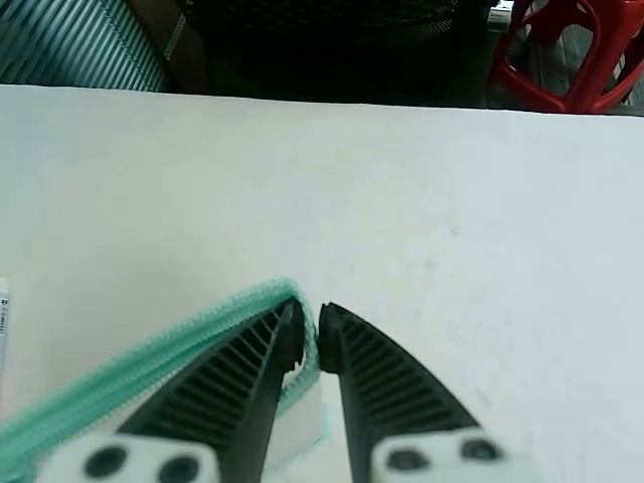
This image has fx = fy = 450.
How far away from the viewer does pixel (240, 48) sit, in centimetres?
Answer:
70.3 centimetres
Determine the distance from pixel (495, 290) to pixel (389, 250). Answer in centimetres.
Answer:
8.4 centimetres
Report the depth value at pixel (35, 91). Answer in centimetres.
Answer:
43.8 centimetres
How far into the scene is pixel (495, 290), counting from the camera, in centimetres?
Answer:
33.8 centimetres
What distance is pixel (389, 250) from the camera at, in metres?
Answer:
0.355 metres
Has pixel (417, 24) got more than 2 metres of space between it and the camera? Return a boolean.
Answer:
false
